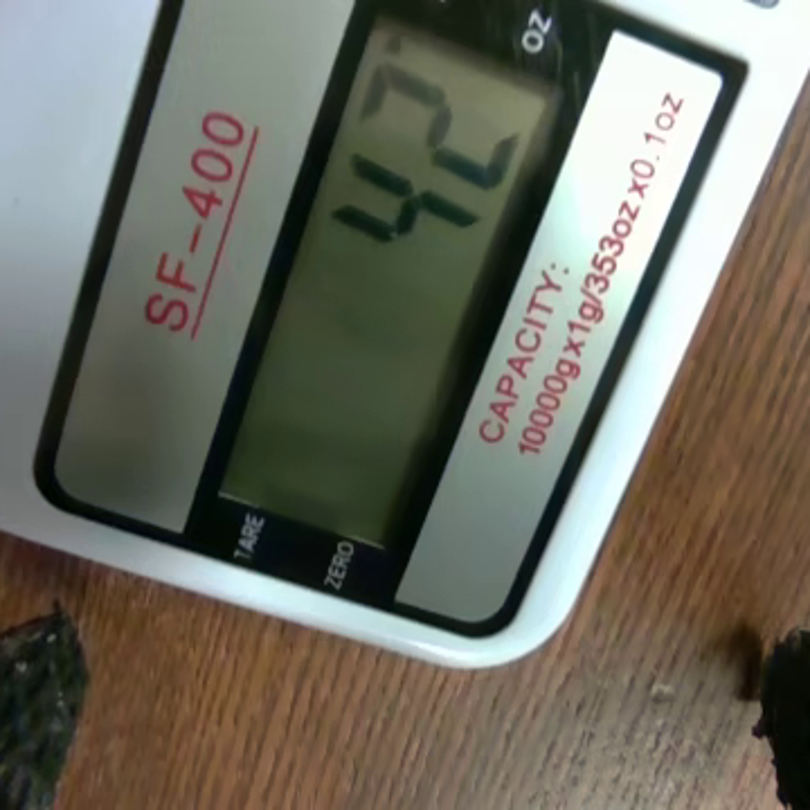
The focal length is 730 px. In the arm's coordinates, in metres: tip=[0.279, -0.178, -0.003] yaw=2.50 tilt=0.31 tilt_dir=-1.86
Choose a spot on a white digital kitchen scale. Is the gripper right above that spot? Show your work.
White digital kitchen scale: pixel (219, 284)
Spot straight below the gripper: (436, 639)
Gap right in the image ≈ -0.019 m
Gap up in the image ≈ 0.049 m
Image right, in the arm's axes = (cos(yaw), sin(yaw)) = (cos(2.50), sin(2.50)) = (-0.801, 0.598)
Image up, in the arm's axes = (-sin(yaw), cos(yaw)) = (-0.598, -0.801)
Move = gap right * image right + gap up * image up = -0.019 * (-0.801, 0.598) + 0.049 * (-0.598, -0.801) = (-0.014, -0.051) m
Target = tip + move = (0.279, -0.178) + (-0.014, -0.051) = (0.265, -0.229) m
Distance to move = sqrt((-0.014)^2 + (-0.051)^2) = 0.053 m
Lined up (within 0.02 m)? 0.053 >= 0.02, so no
